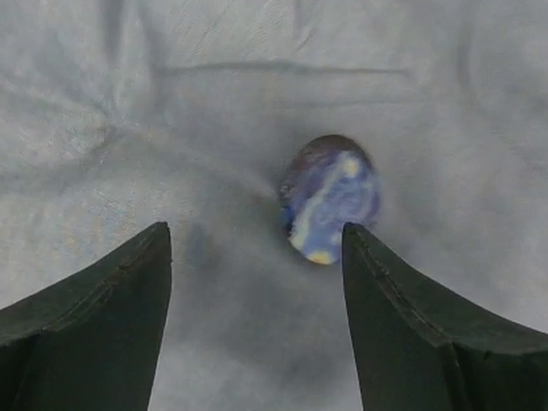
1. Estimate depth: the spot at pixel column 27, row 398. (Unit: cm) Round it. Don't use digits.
seven centimetres
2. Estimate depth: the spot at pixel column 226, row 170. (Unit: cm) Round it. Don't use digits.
eighteen centimetres
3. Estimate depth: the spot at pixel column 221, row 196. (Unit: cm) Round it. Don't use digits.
eighteen centimetres
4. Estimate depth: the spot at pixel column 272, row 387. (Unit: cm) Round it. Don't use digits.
twenty centimetres
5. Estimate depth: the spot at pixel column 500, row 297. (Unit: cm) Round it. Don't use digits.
twenty-two centimetres
